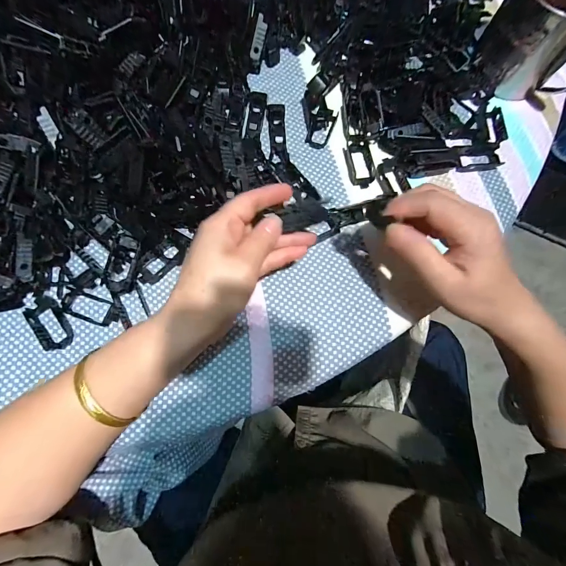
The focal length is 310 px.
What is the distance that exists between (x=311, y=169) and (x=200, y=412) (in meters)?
0.249

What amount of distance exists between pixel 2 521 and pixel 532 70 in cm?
59.1

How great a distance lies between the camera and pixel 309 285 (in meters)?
0.285

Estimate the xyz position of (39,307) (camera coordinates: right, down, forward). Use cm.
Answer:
(-21.1, 2.1, 27.2)

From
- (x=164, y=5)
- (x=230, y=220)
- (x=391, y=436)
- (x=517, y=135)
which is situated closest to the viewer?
(x=230, y=220)

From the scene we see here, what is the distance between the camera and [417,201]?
208mm

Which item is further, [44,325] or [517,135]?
[517,135]

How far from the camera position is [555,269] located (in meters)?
1.134

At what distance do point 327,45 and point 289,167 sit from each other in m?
0.166

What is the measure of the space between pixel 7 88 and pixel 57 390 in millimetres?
294

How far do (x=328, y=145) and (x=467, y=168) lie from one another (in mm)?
145

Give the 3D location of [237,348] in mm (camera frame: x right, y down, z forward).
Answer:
(-39, 57, 269)

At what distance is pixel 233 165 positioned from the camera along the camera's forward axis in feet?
0.919

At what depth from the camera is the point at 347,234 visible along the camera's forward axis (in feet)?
0.990

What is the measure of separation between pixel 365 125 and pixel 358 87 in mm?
47

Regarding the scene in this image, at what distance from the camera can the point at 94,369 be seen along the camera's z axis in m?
0.198

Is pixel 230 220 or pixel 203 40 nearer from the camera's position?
pixel 230 220

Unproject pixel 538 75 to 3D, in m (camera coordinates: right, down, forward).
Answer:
(0.274, -0.223, 0.335)

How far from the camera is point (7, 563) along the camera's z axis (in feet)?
0.587

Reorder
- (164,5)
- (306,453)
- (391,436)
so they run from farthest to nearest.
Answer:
1. (391,436)
2. (306,453)
3. (164,5)

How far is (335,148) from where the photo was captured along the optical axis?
32.9cm

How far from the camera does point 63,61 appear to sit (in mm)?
285

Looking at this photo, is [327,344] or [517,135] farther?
[517,135]
